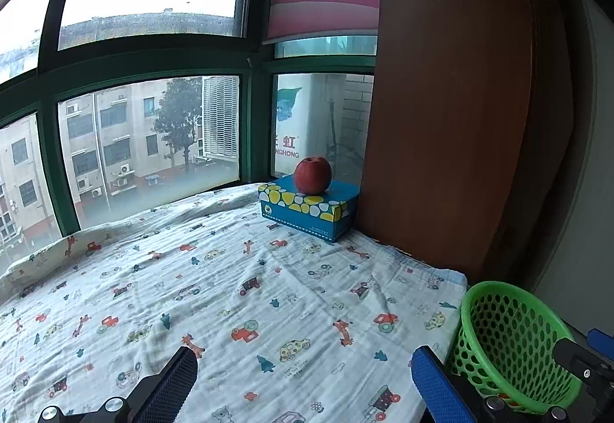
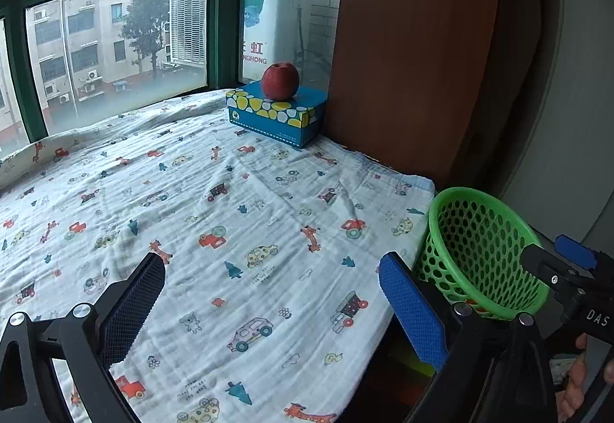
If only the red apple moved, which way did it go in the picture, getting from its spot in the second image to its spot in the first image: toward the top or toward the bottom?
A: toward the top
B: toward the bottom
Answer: B: toward the bottom
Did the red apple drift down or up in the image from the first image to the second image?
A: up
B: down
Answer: A: up
